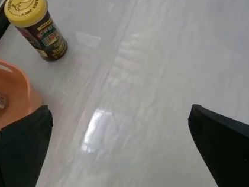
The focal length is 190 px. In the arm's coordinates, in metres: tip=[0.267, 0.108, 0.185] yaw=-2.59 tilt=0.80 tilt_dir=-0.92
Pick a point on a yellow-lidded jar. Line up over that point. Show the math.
Yellow-lidded jar: at (35, 24)
Going straight down, the gripper lands at: (124, 150)
Error right in the picture ≈ -0.098 m
Error up in the picture ≈ 0.132 m
Picture right, in the arm's axes = (cos(yaw), sin(yaw)) = (cos(-2.59), sin(-2.59)) = (-0.852, -0.524)
Picture up, in the arm's axes = (-sin(yaw), cos(yaw)) = (0.524, -0.852)
Move = error right · picture right + error up · picture up = -0.098 · (-0.852, -0.524) + 0.132 · (0.524, -0.852) = (0.153, -0.061) m
Goal = tip + move = (0.267, 0.108) + (0.153, -0.061) = (0.420, 0.047) m
Length of the move = √(0.153² + (-0.061)²) = 0.165 m
Lined up before moving (within 0.02 m)? 0.165 ≥ 0.02, so no
